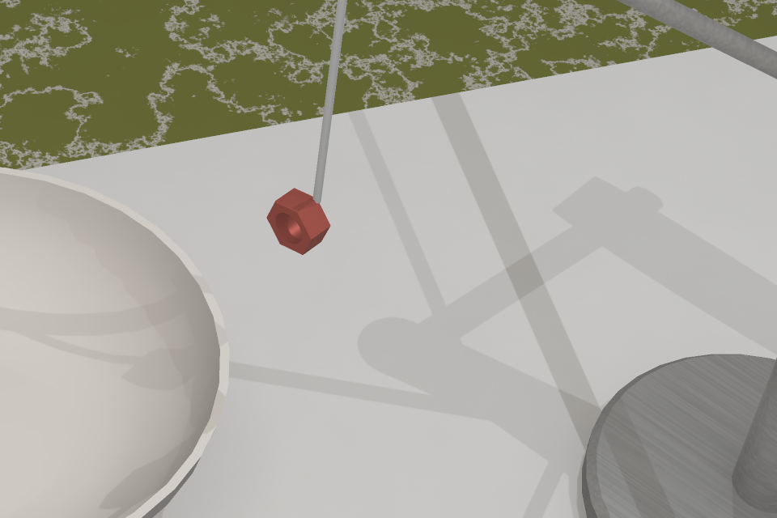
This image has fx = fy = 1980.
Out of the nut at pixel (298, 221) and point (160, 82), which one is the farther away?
Point (160, 82).
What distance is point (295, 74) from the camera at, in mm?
1790 millimeters.
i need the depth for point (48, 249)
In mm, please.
688 millimeters.
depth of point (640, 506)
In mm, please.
653 millimeters.
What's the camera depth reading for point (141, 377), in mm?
666 millimeters.
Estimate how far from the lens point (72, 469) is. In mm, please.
648 millimeters.
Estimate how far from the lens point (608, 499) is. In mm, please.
654 millimeters.
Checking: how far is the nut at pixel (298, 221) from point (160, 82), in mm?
1198 millimeters.
